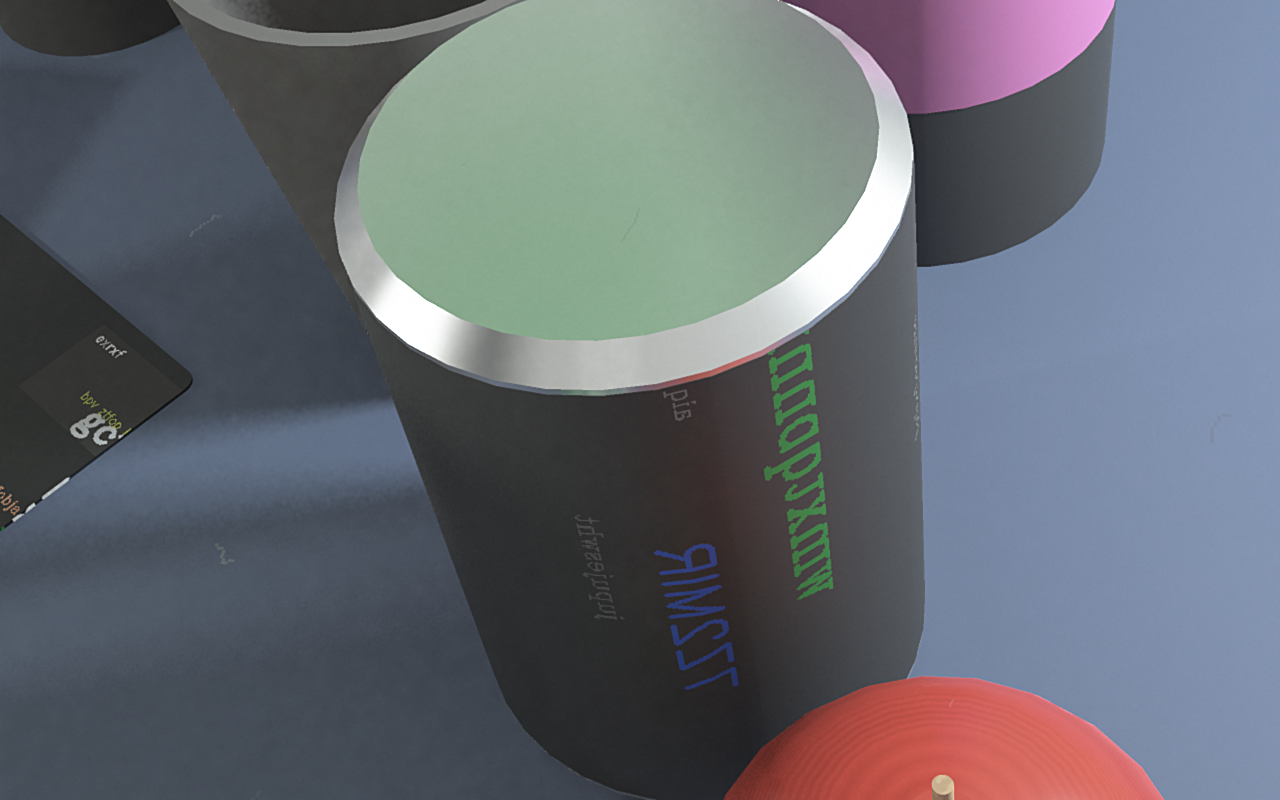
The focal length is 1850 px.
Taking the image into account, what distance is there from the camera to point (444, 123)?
0.783ft

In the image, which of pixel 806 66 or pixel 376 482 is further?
pixel 376 482

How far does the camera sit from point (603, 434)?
8.58 inches

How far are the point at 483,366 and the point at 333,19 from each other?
0.158m

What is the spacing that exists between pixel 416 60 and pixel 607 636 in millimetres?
92

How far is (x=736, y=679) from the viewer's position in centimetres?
26.2

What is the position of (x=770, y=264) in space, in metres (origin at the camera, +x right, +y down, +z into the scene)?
(0.015, -0.016, 0.215)

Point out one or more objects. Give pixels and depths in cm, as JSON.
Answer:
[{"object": "can", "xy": [655, 367], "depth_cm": 21.1}]

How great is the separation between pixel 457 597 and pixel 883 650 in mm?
82

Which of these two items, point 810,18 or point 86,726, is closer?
point 810,18

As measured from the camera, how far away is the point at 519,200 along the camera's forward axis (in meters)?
0.228

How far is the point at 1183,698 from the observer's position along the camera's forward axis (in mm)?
295

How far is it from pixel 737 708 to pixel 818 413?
0.197 ft

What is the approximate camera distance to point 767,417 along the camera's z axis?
22.1 cm

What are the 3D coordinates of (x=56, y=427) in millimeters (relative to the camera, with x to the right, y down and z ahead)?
(-115, 5, 363)

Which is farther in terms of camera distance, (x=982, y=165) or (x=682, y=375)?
(x=982, y=165)

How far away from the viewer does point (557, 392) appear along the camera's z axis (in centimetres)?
21.3

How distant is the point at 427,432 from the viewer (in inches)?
9.34
